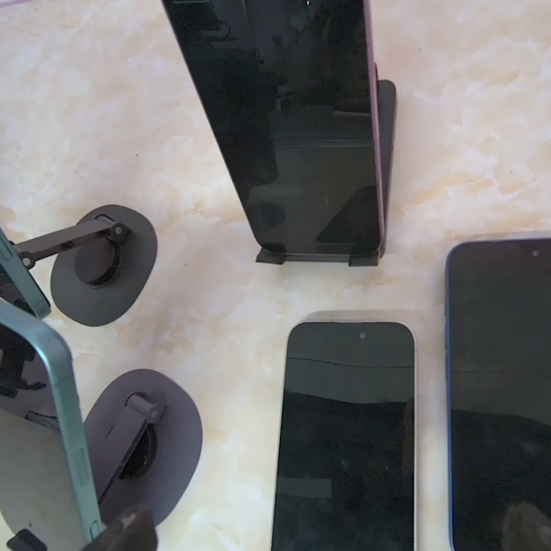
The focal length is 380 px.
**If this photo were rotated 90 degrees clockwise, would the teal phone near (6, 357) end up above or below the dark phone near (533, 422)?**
above

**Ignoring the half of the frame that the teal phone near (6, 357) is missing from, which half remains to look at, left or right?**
left

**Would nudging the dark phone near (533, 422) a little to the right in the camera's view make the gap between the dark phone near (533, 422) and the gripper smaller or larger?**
larger

